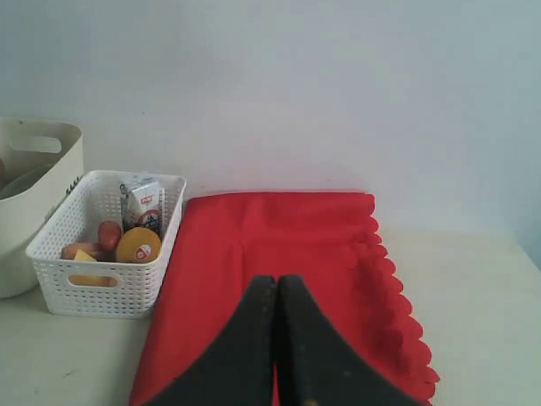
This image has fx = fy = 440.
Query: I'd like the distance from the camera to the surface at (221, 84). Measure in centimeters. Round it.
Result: 65cm
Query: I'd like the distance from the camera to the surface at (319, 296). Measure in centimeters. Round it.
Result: 58cm
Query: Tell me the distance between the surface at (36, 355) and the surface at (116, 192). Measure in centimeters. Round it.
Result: 26cm
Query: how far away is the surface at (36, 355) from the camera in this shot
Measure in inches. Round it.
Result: 19in
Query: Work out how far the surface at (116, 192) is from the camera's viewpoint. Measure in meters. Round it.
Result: 0.68m
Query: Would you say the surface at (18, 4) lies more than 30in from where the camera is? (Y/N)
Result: N
